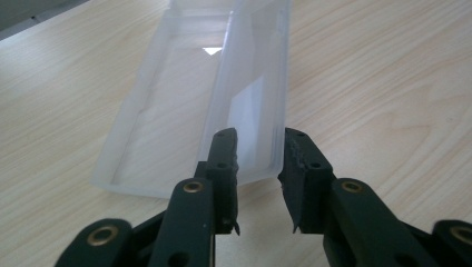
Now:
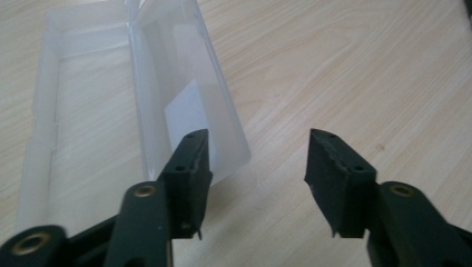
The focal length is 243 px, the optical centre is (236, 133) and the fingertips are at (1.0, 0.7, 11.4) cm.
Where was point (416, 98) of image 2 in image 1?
out of view
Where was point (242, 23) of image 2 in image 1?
[386, 32]
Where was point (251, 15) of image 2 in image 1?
[395, 21]
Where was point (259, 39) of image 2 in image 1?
[412, 50]
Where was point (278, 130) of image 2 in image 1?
[460, 165]
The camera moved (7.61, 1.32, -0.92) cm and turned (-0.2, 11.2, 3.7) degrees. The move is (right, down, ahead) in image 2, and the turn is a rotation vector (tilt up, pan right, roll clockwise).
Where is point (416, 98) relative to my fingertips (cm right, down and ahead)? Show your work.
Match in image 1: out of view, so can't triangulate
Estimated depth ~ 19.6 cm
Right of the camera ~ 14.8 cm
Down from the camera ~ -2.9 cm
From the fingertips = (right, down, depth) - fingertips = (14.8, -2.9, 19.6) - (1.0, 0.7, 11.4) = (13.8, -3.6, 8.2) cm
Between the fingers? no
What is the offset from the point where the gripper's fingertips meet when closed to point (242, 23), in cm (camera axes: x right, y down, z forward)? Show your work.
Match in image 1: (386, 32)
Lens distortion: small
Without the rotation = (386, 32) rotated by (0.2, -11.2, -3.7) degrees = (321, 33)
Disparity in x = 321 - 242 = 79 px
Pixels from centre = 321 - 236 = 85 px
Depth = (focal length * move right - pixels from centre * move ahead) / disparity = (243 * 7.61 - 85 * (-0.92)) / 79 = (1849.23 - (-78.2)) / 79 = 1927.43 / 79 = 24.4 cm
Right of the camera = (x - centre x) * depth / focal length = (242 - 236) * 24.4 / 243 = 0.6 cm
Down from the camera = (y - centre y) * depth / focal length = (23 - 133) * 24.4 / 243 = -11.0 cm
From the fingertips = (right, down, depth) - fingertips = (0.6, -11.0, 24.4) - (1.0, 0.7, 11.4) = (-0.4, -11.7, 13.0) cm
Between the fingers? no
